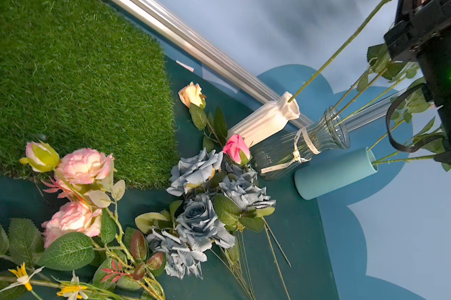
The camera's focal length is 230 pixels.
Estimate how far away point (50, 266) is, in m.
0.225
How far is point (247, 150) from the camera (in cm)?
44.1
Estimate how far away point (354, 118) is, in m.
0.737
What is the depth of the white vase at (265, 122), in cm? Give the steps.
True span ≈ 5.7 cm
Edge pixels: (256, 110), (273, 134)
Span in the image = √((273 − 256)² + (134 − 110)²) = 29 px
Distance = focal length × true span ÷ span in the image = 230 × 5.7 ÷ 29 = 45.2 cm
